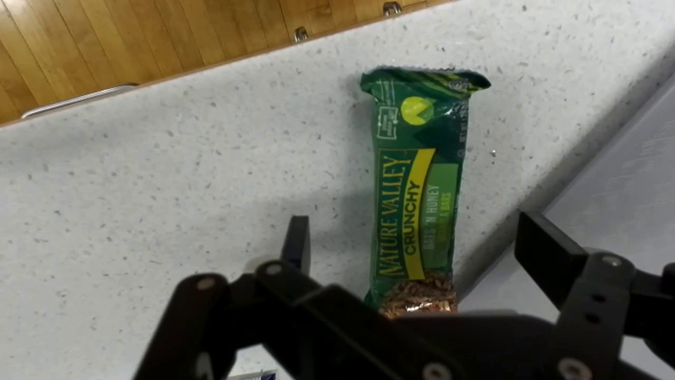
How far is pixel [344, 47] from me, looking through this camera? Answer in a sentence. Pixel [344, 47] has a depth from the camera of 171 mm.
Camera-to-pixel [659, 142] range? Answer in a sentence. The camera sees pixel [659, 142] at a depth of 190 mm.
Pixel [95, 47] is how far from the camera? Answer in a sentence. The scene depth at pixel [95, 47] is 989 mm.
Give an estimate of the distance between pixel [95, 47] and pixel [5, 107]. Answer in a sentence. The estimated distance from pixel [5, 107] to pixel [95, 47] is 323 mm.
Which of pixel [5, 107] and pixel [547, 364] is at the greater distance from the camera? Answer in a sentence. Of the pair pixel [5, 107] and pixel [547, 364], the one farther out is pixel [5, 107].
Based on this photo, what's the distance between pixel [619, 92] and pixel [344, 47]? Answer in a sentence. The estimated distance from pixel [344, 47] to pixel [619, 92] is 131 mm.
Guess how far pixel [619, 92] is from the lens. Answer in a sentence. Looking through the camera, pixel [619, 92] is about 182 mm away.
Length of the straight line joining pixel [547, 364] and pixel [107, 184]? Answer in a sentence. distance from pixel [547, 364] to pixel [107, 184] is roughly 204 mm
